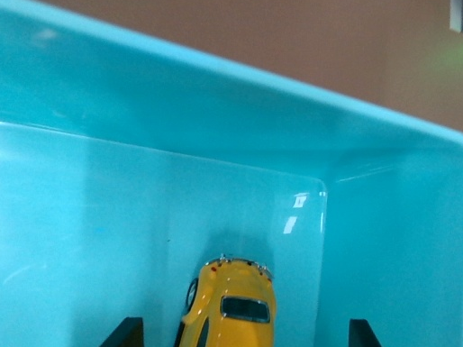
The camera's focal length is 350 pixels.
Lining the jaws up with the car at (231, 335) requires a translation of 0.3in to the left and 0.0in down.
